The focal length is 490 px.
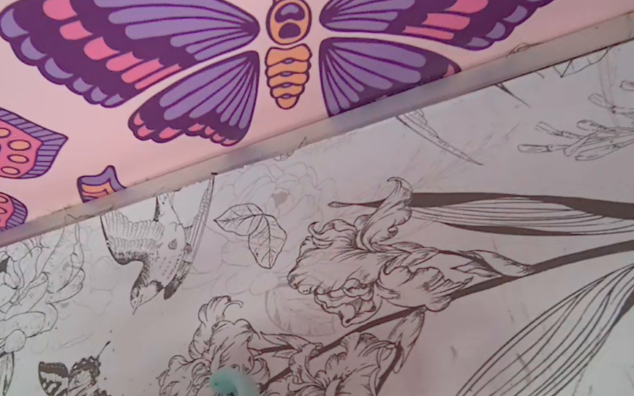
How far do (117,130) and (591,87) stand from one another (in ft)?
1.11

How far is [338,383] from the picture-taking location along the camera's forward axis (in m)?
0.29

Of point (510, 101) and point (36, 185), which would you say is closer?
point (510, 101)

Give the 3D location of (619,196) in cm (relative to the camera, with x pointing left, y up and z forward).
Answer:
(-16.7, -0.2, 29.6)

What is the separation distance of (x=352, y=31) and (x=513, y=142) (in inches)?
5.02

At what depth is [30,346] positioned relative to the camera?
0.37 m

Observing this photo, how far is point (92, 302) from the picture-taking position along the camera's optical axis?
14.78 inches

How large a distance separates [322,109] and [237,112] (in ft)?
0.22

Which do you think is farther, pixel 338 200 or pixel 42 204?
pixel 42 204

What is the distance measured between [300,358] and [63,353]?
19.9cm

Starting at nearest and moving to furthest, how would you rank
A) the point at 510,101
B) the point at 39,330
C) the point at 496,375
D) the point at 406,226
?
the point at 496,375
the point at 406,226
the point at 510,101
the point at 39,330

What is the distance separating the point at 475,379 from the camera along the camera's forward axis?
26.7cm

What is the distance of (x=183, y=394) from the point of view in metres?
0.31

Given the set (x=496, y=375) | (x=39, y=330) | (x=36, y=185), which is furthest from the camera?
(x=36, y=185)

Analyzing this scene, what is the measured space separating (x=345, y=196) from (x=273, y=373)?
124 millimetres

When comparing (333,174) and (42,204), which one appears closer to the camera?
(333,174)

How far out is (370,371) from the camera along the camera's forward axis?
28.5 cm

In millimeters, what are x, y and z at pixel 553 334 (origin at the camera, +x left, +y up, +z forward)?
(-124, -69, 269)

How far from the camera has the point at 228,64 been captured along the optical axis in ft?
1.21

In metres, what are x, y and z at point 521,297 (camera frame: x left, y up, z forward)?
(-0.113, -0.053, 0.283)

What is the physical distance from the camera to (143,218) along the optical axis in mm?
403

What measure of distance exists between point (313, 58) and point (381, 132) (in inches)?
2.74

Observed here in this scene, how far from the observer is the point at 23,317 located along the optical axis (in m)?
0.39
